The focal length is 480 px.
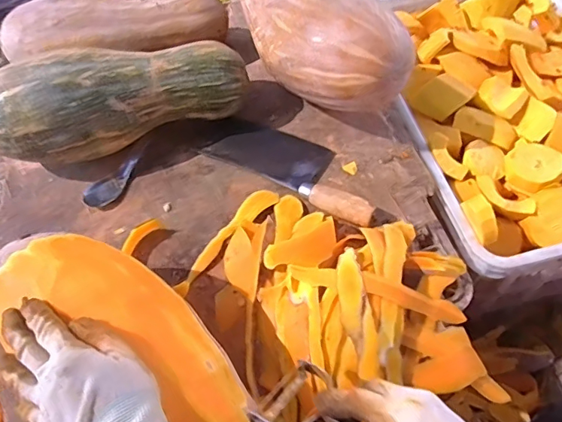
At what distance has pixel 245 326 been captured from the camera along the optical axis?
52.2cm

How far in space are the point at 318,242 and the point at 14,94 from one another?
1.224 feet

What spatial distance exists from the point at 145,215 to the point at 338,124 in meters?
0.282

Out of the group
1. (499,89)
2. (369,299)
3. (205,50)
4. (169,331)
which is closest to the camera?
(169,331)

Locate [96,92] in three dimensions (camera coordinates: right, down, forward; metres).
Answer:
(-0.210, -0.134, 0.565)

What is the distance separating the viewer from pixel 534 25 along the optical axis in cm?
78.9

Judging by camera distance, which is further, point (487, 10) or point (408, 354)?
point (487, 10)

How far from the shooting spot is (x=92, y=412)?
1.096 feet

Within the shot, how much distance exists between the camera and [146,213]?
1.978ft

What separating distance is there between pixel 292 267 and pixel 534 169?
14.13 inches

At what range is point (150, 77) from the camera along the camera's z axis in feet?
1.936

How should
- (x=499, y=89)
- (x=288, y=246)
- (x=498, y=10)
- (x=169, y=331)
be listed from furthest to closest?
1. (x=498, y=10)
2. (x=499, y=89)
3. (x=288, y=246)
4. (x=169, y=331)

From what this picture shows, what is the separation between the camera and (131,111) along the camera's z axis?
0.589 meters

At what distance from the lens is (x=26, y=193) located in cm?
62.7

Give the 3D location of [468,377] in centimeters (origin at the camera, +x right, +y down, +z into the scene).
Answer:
(19.5, 17.4, 48.7)

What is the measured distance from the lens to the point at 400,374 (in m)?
0.469

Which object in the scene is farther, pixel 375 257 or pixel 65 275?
pixel 375 257

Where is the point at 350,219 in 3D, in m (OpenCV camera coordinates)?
(0.082, 0.010, 0.560)

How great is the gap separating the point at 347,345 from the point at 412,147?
0.969 feet

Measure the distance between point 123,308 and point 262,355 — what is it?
0.169 metres

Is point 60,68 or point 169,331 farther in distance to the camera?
point 60,68

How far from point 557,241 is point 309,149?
334 mm

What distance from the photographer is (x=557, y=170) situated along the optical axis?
2.036 ft
